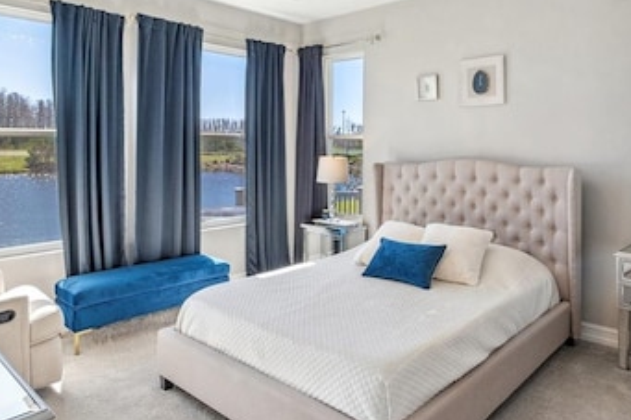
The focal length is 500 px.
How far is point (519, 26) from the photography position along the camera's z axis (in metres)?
3.51

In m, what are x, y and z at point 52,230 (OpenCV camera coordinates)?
(-1.89, 0.12, 3.85)

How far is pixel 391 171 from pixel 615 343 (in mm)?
2079

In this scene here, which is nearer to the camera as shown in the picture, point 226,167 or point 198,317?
point 198,317

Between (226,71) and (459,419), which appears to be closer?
(459,419)

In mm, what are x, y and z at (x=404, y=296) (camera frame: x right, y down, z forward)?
(514, 475, 2889)

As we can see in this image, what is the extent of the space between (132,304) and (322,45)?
2968mm

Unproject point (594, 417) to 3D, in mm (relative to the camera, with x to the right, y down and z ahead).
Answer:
(1419, 1029, 2583)

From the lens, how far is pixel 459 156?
4016mm

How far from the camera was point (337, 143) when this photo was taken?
5167 mm

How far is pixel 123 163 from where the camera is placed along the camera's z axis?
3950 millimetres

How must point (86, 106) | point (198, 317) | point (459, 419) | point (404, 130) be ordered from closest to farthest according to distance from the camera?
point (459, 419) → point (198, 317) → point (86, 106) → point (404, 130)

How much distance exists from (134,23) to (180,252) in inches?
74.8

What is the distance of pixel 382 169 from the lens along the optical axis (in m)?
4.43

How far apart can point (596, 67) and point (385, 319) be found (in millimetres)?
2253

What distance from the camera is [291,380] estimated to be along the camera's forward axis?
2.31 metres

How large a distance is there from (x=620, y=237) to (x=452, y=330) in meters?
1.66

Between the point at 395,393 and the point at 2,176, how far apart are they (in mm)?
3086

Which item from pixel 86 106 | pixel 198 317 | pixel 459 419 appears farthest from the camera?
pixel 86 106

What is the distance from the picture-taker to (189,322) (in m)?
2.90

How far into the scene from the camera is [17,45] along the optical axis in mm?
3550

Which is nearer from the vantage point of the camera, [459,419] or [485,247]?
[459,419]

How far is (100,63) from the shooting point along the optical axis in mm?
3689
